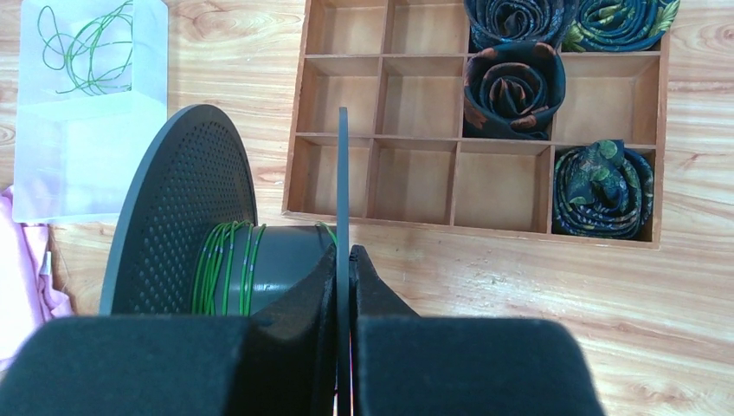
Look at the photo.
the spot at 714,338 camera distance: 337 millimeters
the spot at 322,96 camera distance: 435 millimeters
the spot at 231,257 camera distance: 159 millimeters
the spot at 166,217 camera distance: 130 millimeters
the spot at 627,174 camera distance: 309 millimeters
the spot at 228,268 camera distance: 157 millimeters
